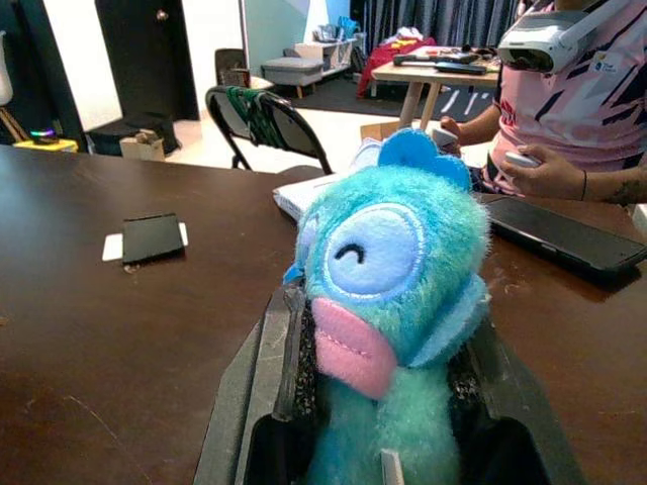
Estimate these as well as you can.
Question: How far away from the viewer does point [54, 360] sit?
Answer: approximately 12.2 inches

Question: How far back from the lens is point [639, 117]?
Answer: approximately 30.1 inches

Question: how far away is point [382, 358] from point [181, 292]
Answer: approximately 13.8 inches

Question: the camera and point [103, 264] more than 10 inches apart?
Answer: yep

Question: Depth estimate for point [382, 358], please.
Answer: approximately 2.9 inches

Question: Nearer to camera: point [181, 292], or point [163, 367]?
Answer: point [163, 367]

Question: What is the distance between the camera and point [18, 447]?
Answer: approximately 9.6 inches

